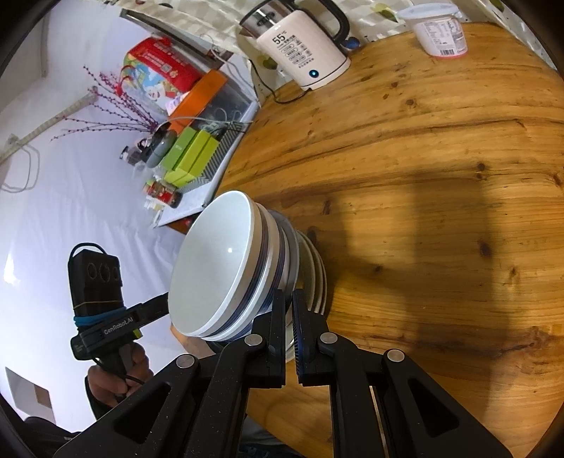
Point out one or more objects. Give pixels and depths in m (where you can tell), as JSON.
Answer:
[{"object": "white yogurt tub", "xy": [440, 31]}, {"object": "shallow metal dish", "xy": [293, 246], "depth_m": 0.140}, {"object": "pink-white electric kettle", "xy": [302, 46]}, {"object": "round wooden table", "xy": [423, 175], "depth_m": 0.166}]

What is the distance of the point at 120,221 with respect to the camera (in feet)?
3.051

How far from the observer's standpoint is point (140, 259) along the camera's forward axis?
3.329 feet

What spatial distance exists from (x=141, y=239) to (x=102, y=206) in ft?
0.988

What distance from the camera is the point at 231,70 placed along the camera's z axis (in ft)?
1.961

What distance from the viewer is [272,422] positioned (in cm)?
16.4

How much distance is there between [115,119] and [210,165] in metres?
0.733

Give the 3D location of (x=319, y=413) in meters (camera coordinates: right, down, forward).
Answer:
(0.033, 0.151, 0.141)

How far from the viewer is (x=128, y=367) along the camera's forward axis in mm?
160

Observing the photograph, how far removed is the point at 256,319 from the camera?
94 millimetres

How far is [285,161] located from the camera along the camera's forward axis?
1.116 ft

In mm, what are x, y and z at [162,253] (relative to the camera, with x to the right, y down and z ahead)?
(-683, 81, 1108)

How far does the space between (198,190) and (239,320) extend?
0.610 m

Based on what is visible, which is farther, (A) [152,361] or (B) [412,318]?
(A) [152,361]

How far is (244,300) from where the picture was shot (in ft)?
0.375

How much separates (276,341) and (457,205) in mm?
171

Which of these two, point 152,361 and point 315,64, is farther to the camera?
point 152,361

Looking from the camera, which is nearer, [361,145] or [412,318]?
[412,318]
